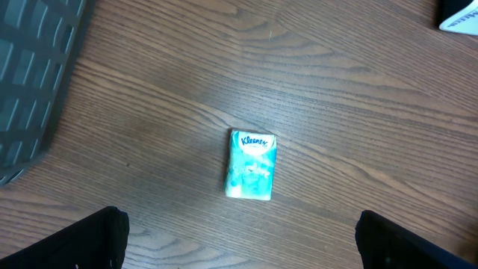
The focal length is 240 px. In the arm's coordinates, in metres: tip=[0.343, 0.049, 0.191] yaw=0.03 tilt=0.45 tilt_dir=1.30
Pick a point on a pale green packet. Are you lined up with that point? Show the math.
Pale green packet: pixel (249, 178)
Where the gripper would land: (215, 158)
Offset right in the picture ≈ 0.036 m
Offset up in the picture ≈ -0.019 m
Picture right, in the arm's axes = (cos(yaw), sin(yaw)) = (cos(0.03), sin(0.03)) = (1.000, 0.030)
Picture up, in the arm's axes = (-sin(yaw), cos(yaw)) = (-0.030, 1.000)
Move = offset right · picture right + offset up · picture up = 0.036 · (1.000, 0.030) + (-0.019) · (-0.030, 1.000) = (0.037, -0.018) m
Target = tip + move = (0.343, 0.049) + (0.037, -0.018) = (0.380, 0.031) m
Distance to move = √(0.037² + (-0.018)²) = 0.041 m
Lined up (within 0.02 m)? 0.041 ≥ 0.02, so no
